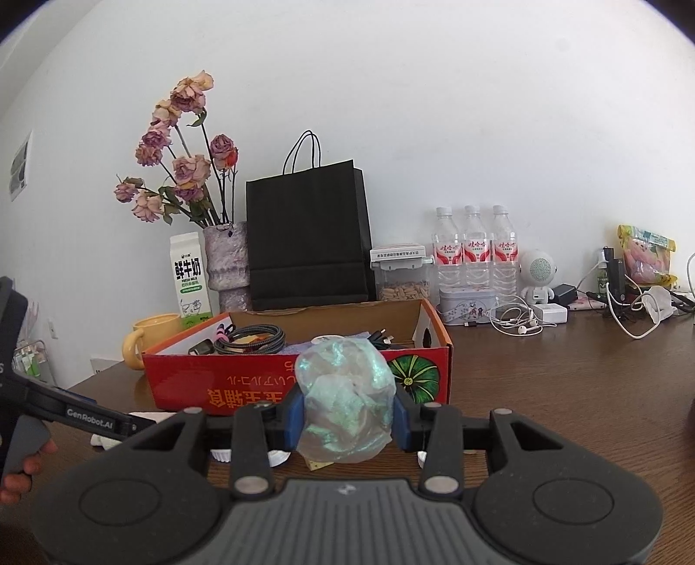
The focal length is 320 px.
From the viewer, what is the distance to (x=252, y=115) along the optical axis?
706mm

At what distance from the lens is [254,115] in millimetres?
705

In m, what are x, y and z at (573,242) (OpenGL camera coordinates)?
(0.526, 0.167, -0.608)

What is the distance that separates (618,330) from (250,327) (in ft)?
2.007

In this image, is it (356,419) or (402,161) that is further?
(402,161)

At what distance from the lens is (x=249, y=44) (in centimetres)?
65.6

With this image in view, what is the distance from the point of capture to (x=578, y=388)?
28.6cm

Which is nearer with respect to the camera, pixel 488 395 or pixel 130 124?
pixel 488 395

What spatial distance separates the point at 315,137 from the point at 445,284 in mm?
444

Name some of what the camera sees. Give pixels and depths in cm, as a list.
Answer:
- red box (243, 391): 29.9 cm

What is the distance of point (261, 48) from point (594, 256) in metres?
1.030

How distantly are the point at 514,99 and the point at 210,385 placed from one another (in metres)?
0.830

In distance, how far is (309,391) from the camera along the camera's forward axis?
121 mm

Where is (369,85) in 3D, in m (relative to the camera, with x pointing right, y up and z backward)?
(0.050, 0.545, -0.633)

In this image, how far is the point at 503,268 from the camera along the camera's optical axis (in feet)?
2.020

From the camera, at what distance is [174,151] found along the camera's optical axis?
0.758 metres

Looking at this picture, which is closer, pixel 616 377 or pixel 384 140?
pixel 616 377

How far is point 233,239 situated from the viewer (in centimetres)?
66.6
